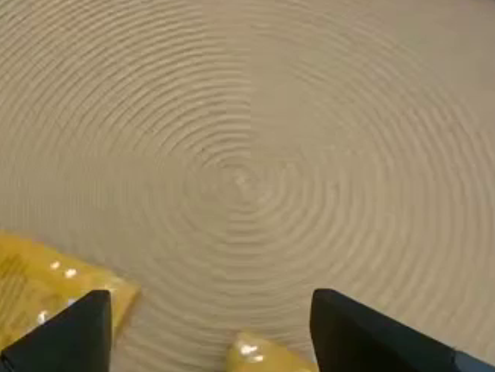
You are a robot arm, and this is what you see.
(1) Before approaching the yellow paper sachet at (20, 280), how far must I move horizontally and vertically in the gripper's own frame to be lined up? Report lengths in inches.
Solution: left: 2.9; down: 1.3
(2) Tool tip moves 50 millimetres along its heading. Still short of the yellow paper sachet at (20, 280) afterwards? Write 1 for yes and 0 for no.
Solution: 1
